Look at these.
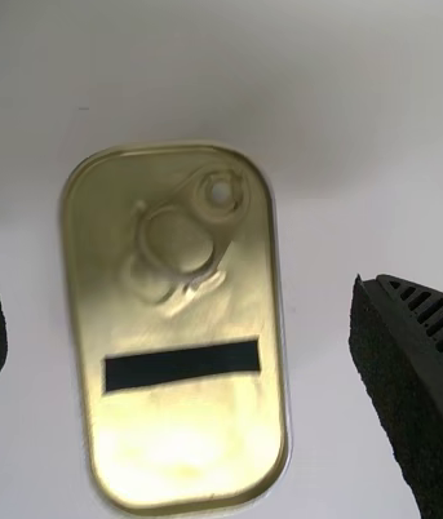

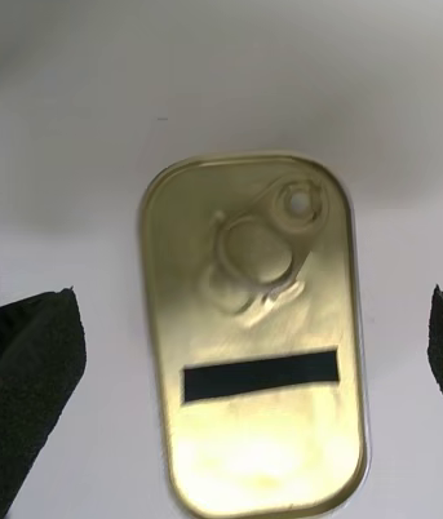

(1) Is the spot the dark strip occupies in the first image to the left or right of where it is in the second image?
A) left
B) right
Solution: A
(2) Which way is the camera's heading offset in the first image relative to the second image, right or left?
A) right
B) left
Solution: A
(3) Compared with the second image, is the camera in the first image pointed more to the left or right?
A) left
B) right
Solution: B
